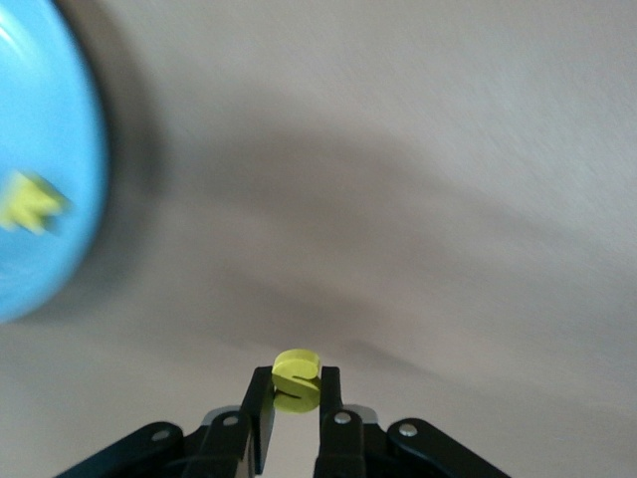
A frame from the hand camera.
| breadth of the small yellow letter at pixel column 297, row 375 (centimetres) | 1.8 |
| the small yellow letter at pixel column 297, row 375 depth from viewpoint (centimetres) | 14.6 |
